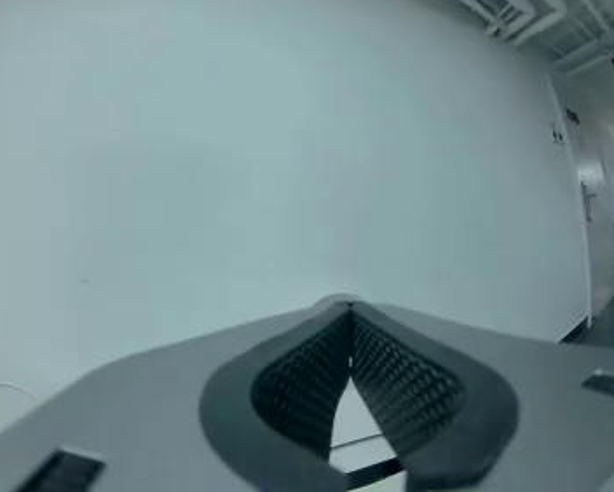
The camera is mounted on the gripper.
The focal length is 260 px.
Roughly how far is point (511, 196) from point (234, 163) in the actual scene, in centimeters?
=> 125.1 cm
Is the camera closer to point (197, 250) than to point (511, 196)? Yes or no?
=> yes
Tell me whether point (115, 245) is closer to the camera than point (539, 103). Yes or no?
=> yes
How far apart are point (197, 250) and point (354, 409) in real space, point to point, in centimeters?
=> 59.7 cm
